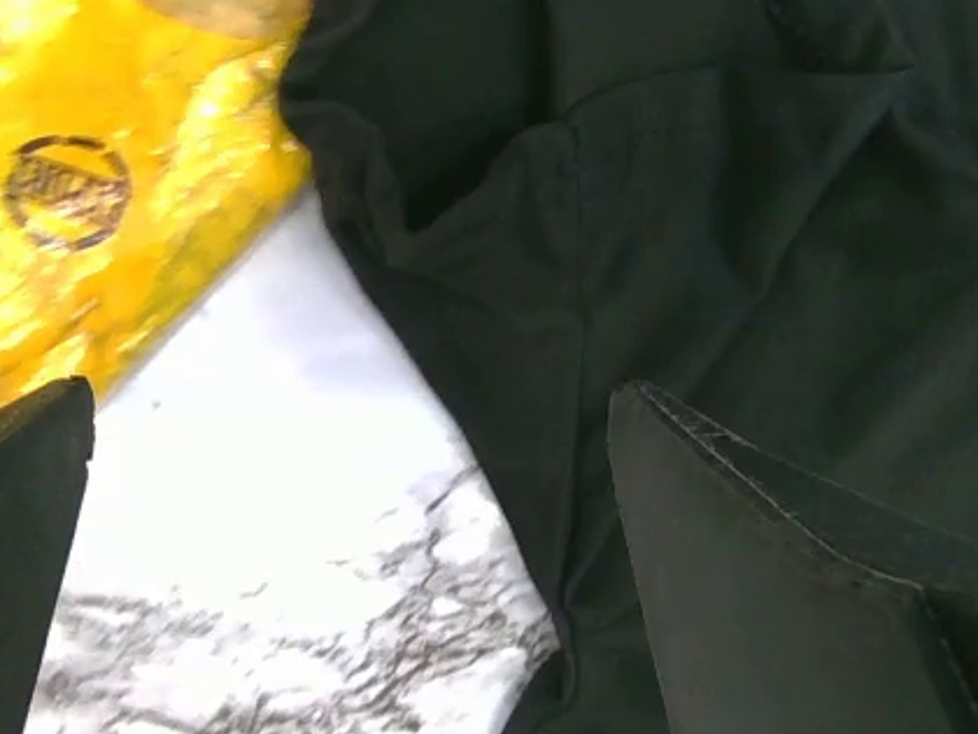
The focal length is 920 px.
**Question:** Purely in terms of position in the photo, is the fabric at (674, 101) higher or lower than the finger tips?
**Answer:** Higher

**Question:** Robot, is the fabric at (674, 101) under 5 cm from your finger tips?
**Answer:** No

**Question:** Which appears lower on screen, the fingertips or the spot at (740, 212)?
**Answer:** The fingertips

